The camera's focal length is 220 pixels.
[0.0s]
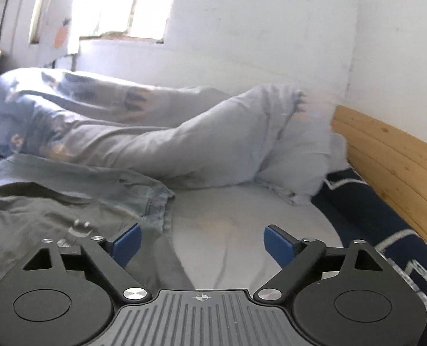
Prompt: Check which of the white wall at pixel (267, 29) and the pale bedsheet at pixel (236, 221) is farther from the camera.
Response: the white wall

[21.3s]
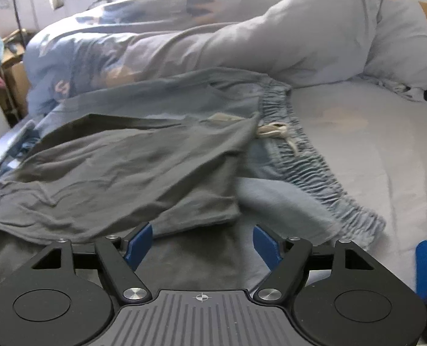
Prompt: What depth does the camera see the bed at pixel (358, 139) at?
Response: 0.338 meters

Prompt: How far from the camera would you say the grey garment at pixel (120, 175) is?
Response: 0.243 meters

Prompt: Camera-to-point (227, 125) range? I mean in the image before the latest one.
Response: 0.691 meters

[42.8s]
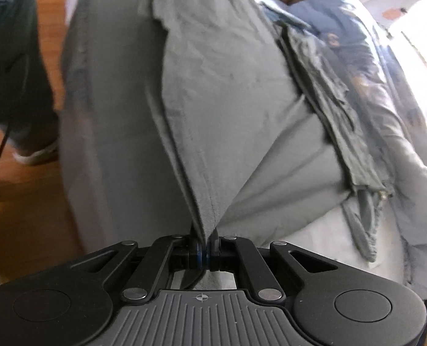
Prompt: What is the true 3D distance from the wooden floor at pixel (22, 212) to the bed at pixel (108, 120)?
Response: 0.477 meters

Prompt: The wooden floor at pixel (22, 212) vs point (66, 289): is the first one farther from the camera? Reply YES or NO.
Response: YES

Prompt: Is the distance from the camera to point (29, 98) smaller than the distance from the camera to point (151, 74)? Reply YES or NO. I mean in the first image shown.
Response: YES

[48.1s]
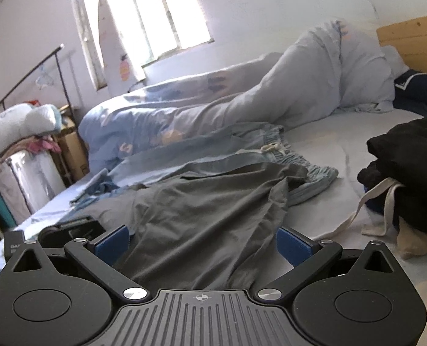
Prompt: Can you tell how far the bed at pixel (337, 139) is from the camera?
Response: 0.573 meters

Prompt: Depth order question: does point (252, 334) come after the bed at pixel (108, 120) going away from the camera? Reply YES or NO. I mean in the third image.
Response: NO

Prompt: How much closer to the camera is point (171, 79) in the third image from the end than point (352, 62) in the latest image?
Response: 0.250 meters

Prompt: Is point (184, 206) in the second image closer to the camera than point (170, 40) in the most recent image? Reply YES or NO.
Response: YES

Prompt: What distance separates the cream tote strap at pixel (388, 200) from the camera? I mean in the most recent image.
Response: 0.215 meters

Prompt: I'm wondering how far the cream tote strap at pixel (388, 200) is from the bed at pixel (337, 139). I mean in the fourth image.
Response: 0.402 meters

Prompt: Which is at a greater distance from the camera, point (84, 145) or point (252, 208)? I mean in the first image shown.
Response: point (252, 208)

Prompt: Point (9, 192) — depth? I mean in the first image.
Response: 0.421 meters

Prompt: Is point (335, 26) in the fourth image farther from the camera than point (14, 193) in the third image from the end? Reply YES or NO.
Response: YES

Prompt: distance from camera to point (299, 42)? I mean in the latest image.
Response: 0.739 meters

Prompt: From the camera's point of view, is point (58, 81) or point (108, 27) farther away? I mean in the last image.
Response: point (58, 81)

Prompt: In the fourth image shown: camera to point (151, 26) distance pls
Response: 1.298 meters

